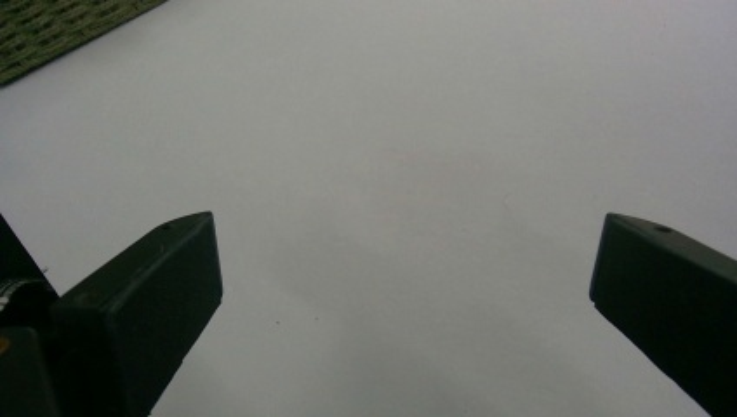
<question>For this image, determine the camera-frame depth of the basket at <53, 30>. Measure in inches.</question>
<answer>roughly 12.8 inches</answer>
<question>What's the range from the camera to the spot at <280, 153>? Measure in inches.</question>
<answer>roughly 10.0 inches</answer>
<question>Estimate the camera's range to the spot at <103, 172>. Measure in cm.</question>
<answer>roughly 25.9 centimeters</answer>
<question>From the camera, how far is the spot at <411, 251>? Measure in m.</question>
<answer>roughly 0.204 meters</answer>
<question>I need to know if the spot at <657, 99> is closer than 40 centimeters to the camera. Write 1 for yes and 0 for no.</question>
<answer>1</answer>
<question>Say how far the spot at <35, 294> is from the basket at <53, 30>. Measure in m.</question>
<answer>roughly 0.250 meters</answer>
